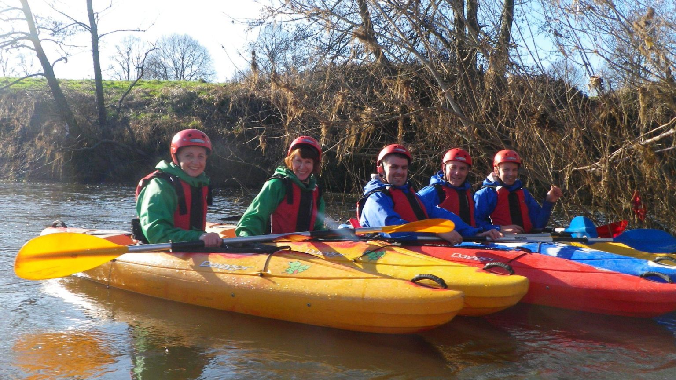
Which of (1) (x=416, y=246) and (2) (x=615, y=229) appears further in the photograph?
(2) (x=615, y=229)

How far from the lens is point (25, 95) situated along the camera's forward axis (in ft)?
56.9

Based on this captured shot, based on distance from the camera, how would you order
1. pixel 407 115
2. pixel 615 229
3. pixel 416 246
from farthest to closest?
pixel 407 115, pixel 615 229, pixel 416 246

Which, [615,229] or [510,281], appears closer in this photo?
[510,281]

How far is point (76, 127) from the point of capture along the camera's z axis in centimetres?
1599

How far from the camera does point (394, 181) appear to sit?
4.98 metres

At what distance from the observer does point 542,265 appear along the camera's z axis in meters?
4.42

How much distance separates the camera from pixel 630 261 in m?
4.55

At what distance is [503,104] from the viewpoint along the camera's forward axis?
6.82m

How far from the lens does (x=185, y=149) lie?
4539 millimetres

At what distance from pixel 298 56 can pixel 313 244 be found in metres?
5.52

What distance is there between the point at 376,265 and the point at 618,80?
3.61 meters

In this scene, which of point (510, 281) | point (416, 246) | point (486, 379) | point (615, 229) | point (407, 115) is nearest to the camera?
point (486, 379)

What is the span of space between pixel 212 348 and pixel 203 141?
1.71 m

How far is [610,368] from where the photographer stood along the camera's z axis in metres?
3.39

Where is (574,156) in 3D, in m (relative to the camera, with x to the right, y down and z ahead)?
(2.74, -0.39, 6.61)

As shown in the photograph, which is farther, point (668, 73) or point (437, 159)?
point (437, 159)

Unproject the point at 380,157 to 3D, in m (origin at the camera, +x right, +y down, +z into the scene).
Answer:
(0.38, -0.29, 5.11)

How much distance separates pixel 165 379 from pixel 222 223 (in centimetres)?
367

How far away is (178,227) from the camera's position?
14.9ft

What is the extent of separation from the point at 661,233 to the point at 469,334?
8.37ft

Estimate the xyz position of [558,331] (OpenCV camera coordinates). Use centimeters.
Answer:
(158, 101, 410)

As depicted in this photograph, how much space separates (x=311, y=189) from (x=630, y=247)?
296 cm
